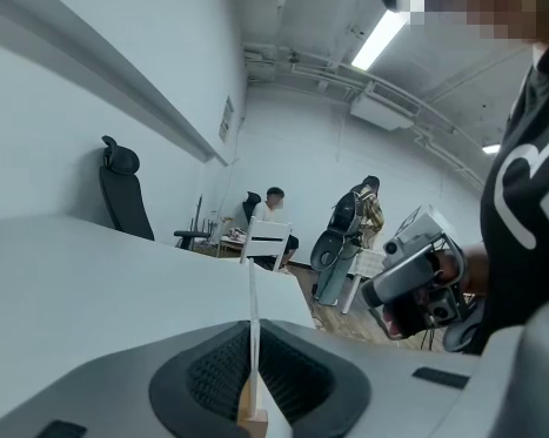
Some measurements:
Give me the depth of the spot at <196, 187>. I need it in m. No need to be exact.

1.9m

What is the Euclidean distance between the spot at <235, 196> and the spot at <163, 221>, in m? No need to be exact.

1.4m

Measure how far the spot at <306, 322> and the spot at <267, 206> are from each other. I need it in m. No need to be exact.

2.2m

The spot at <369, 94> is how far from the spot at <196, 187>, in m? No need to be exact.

2.6m

